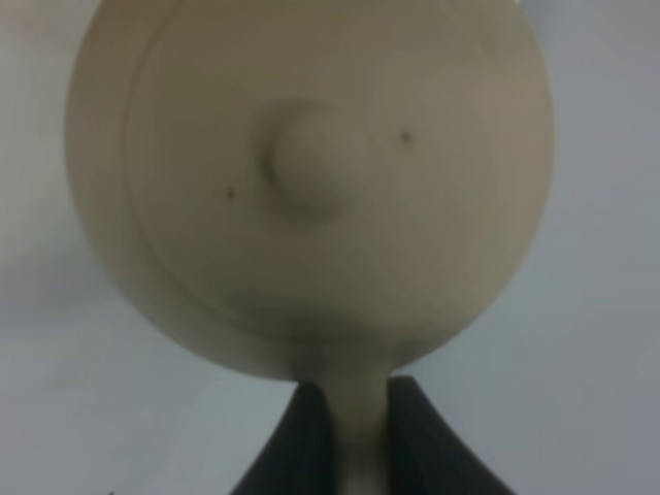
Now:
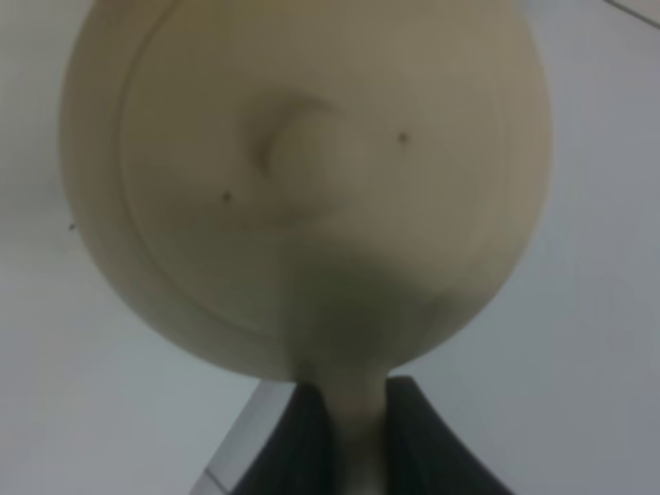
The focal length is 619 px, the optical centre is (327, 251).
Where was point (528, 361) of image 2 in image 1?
[650, 329]
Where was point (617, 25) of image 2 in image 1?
out of view
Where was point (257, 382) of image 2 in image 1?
hidden
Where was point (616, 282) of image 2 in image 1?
out of view
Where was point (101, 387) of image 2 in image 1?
[219, 425]
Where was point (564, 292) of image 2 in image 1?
out of view
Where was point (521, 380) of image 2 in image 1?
[647, 350]
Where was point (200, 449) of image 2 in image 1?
hidden
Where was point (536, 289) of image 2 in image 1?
[641, 251]
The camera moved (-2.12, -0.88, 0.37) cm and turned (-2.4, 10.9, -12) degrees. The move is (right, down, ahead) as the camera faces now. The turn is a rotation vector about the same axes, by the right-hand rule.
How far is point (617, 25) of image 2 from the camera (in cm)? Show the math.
In image 1: out of view, so can't triangulate
Depth by eye ≈ 32.1 cm
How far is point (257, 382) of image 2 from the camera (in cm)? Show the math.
In image 1: hidden, so can't triangulate
Depth by eye ≈ 47.2 cm
